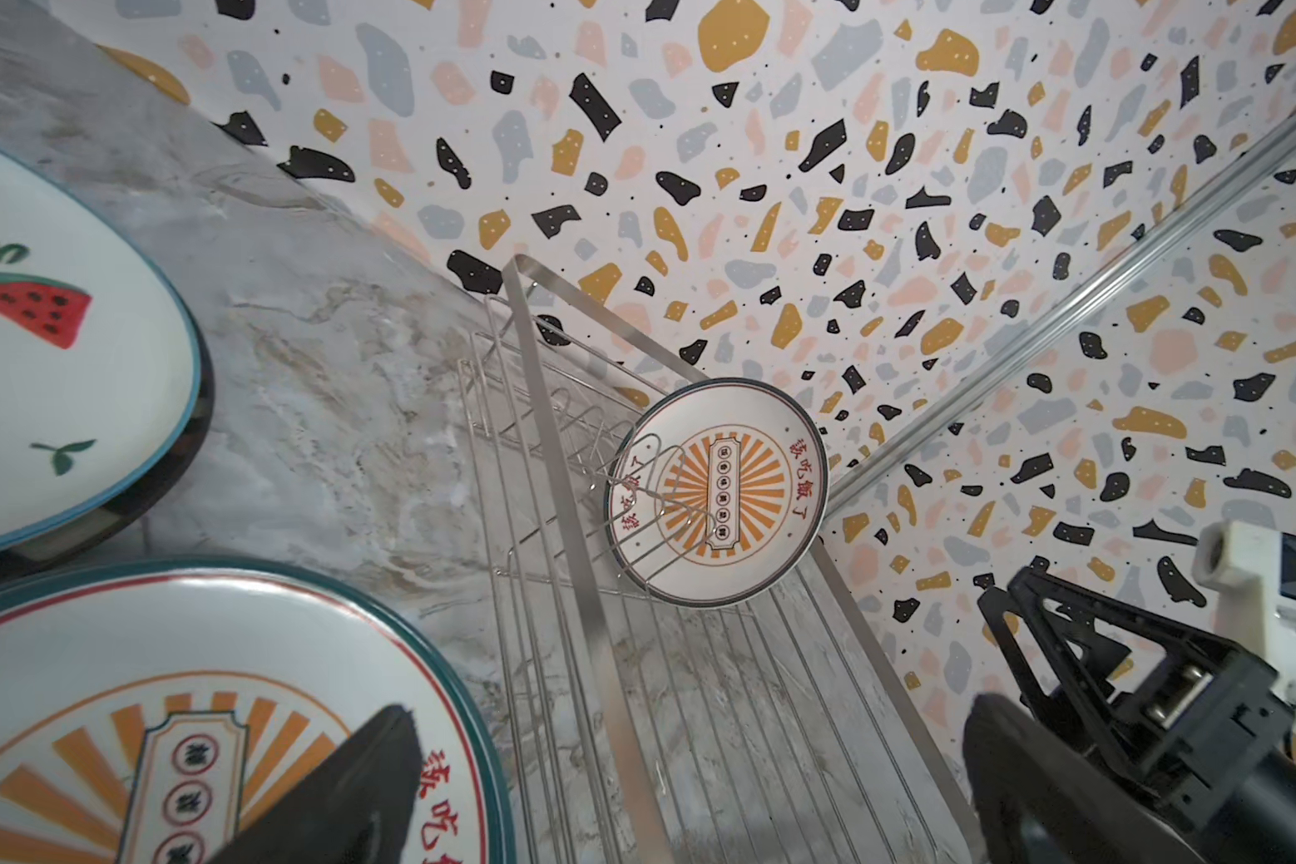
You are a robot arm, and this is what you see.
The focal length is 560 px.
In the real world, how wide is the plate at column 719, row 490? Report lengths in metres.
~0.176 metres.

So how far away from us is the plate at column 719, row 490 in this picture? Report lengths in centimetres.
~43.9 centimetres.

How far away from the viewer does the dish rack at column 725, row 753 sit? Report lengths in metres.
~0.408 metres.

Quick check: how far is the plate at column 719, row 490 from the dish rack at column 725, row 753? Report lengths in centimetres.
~17.8 centimetres.

